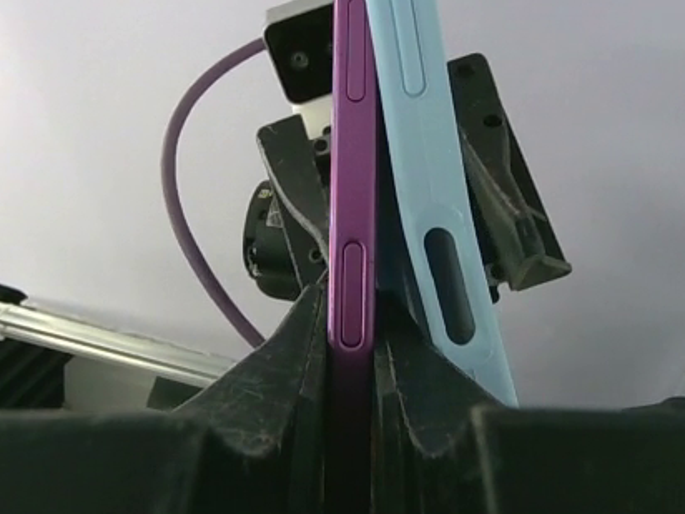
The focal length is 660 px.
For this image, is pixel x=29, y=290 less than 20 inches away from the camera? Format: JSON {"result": false}
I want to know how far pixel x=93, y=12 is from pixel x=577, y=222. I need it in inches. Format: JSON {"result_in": 22.5}
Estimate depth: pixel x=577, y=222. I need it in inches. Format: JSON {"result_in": 27.7}
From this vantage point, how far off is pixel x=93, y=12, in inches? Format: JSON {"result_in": 27.5}
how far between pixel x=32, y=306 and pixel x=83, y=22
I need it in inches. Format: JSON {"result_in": 16.2}
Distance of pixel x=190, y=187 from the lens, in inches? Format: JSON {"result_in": 30.5}
